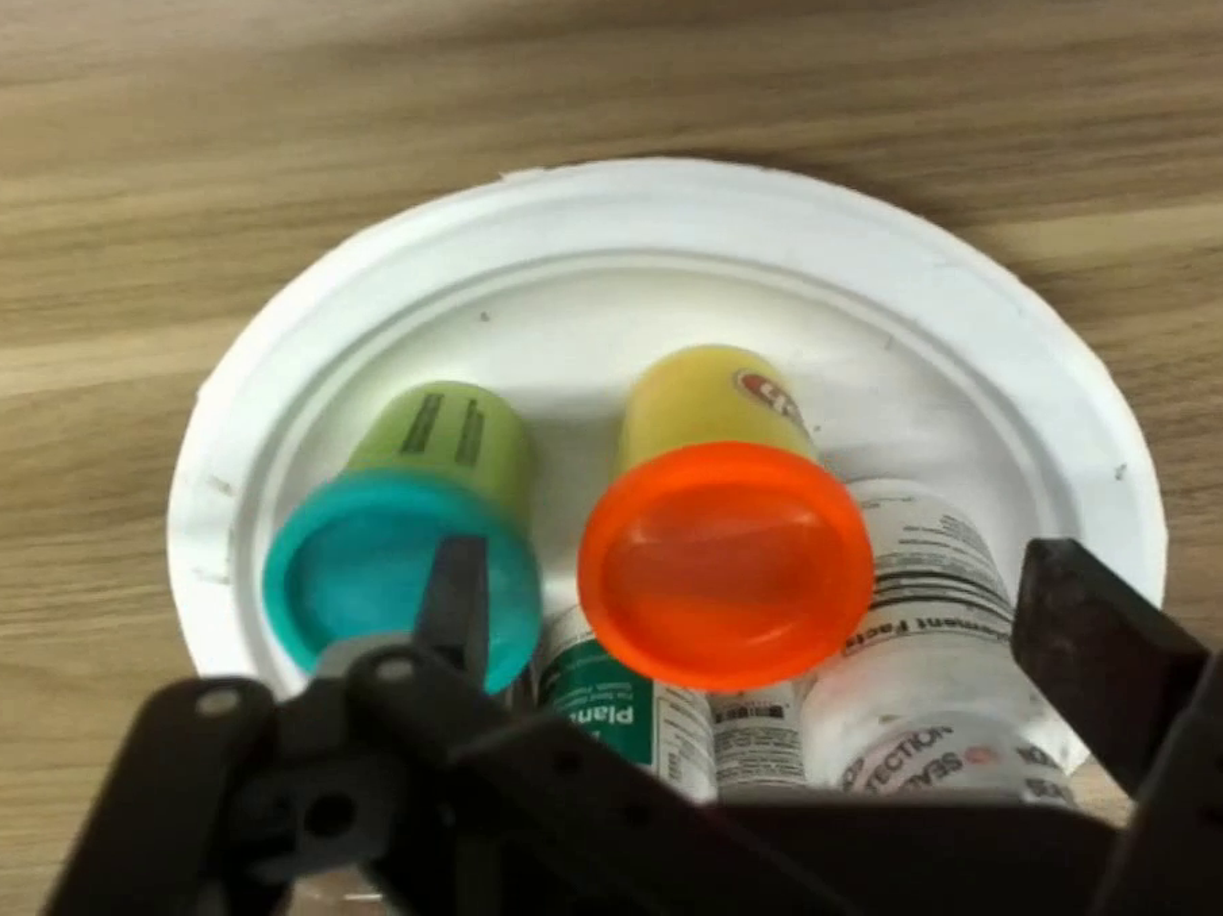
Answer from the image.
To pick up the orange lid, how wide is it across? (Unit: centimeters) A rough figure will do.
5cm
Distance of the orange lid from the lens? (Unit: centimeters) A rough figure will do.
17cm
